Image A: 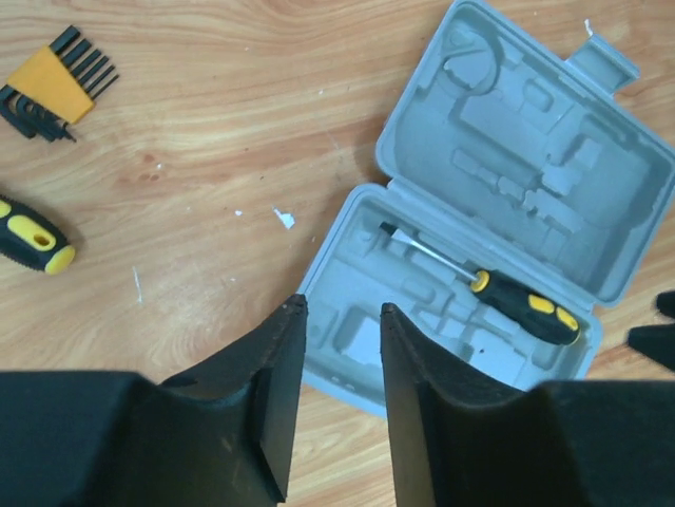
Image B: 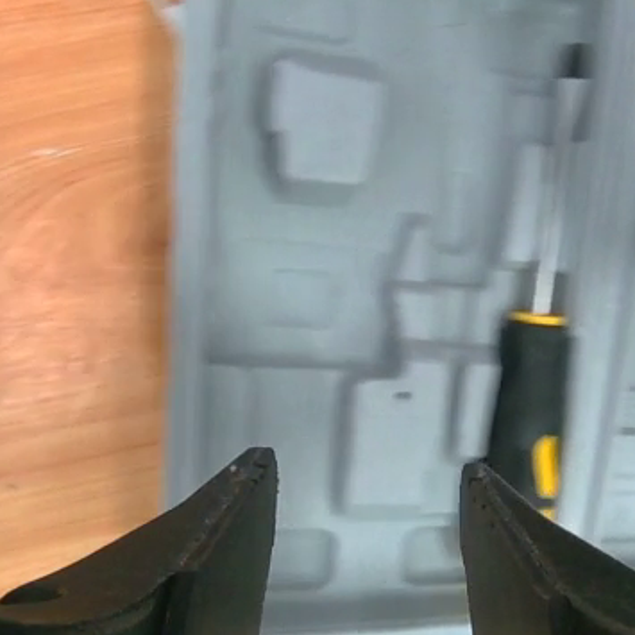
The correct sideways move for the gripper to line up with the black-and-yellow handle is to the right.
